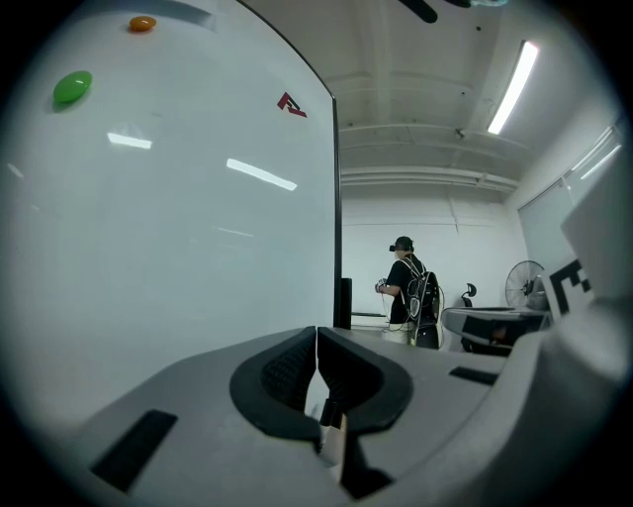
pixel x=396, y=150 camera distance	218.8 centimeters.
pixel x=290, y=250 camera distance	15.8 centimeters.
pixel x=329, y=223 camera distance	23.8 centimeters.
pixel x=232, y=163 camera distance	10.6 centimeters.
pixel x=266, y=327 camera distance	12.3 centimeters.
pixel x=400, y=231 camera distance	223.6 centimeters.
